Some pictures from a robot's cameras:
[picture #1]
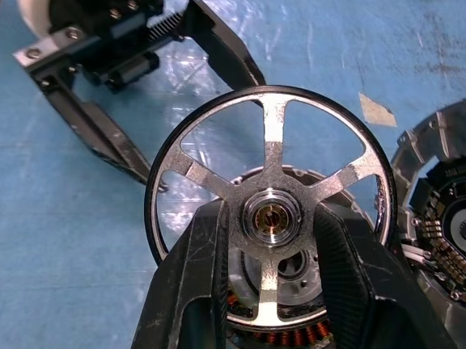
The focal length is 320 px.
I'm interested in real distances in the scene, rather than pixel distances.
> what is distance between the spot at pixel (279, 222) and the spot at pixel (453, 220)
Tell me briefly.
About 7 centimeters apart.
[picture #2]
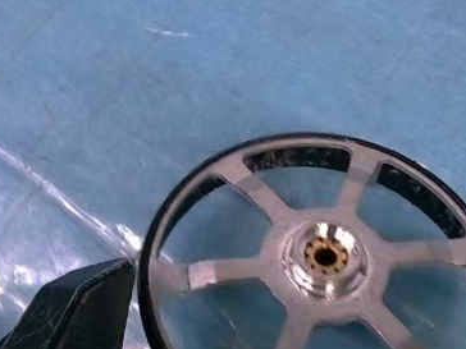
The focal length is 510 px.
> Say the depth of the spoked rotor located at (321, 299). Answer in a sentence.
The depth is 11 centimeters.
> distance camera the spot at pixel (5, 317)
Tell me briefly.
Roughly 14 centimeters.
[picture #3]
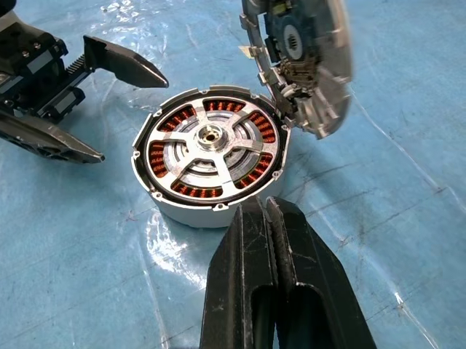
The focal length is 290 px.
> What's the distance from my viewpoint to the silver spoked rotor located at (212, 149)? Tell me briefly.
Around 17 centimeters.
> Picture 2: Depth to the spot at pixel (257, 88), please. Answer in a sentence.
I'd say 17 centimeters.
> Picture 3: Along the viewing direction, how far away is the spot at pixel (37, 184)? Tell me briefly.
Depth: 20 centimeters.
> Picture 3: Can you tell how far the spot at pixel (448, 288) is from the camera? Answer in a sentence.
It's 14 centimeters away.
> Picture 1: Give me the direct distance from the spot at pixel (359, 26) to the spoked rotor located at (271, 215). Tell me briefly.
Close to 24 centimeters.
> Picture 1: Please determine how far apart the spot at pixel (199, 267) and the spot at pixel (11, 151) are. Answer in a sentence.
I get 17 centimeters.
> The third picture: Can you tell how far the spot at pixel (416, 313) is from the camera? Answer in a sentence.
That's 14 centimeters.
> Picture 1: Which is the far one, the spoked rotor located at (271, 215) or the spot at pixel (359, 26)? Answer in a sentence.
My answer is the spot at pixel (359, 26).
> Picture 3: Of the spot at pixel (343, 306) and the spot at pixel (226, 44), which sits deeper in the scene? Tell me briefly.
Probably the spot at pixel (226, 44).
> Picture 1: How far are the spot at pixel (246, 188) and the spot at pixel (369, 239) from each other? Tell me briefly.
Straight line: 4 centimeters.
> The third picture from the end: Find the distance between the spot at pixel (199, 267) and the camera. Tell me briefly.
Around 7 centimeters.
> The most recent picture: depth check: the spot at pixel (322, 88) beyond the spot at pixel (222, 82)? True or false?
False.
